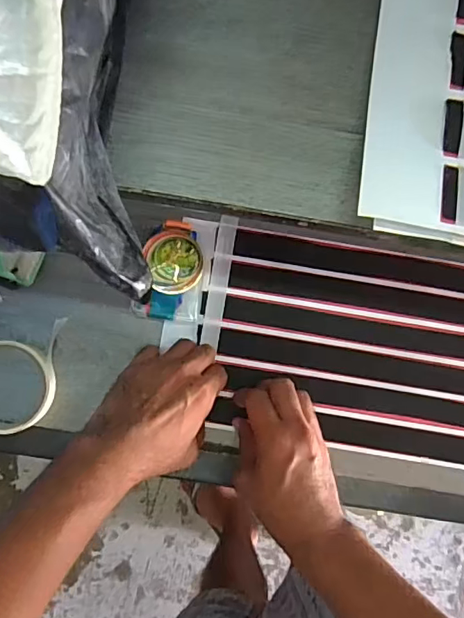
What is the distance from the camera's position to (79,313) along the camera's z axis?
0.524 m

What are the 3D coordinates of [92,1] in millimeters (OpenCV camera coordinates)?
(-50, -110, 182)

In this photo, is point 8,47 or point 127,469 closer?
point 8,47

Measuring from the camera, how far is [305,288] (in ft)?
2.048

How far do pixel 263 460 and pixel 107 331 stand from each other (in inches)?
7.99

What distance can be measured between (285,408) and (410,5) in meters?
0.325

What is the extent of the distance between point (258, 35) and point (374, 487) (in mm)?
460

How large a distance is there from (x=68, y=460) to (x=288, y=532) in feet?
0.623

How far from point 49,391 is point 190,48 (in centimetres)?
38.1

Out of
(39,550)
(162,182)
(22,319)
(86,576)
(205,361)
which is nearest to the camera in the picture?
(162,182)

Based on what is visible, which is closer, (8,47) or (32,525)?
(8,47)

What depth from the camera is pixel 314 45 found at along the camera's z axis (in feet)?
0.856

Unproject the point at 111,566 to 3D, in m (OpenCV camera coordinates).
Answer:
(-0.298, 0.636, 1.286)

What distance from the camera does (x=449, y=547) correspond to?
1.299 meters

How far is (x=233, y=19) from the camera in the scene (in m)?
0.261

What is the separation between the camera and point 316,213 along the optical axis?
25.2cm

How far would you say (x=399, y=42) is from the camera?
247 mm

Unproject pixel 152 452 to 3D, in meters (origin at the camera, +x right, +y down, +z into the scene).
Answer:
(-0.063, 0.113, 0.410)

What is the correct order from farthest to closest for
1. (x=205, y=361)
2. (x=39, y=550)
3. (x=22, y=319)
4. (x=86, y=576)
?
1. (x=86, y=576)
2. (x=22, y=319)
3. (x=205, y=361)
4. (x=39, y=550)

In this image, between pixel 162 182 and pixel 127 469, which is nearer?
pixel 162 182

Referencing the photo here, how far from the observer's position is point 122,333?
52.6cm

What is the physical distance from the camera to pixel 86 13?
181 mm

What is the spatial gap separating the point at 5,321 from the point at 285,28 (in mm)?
403
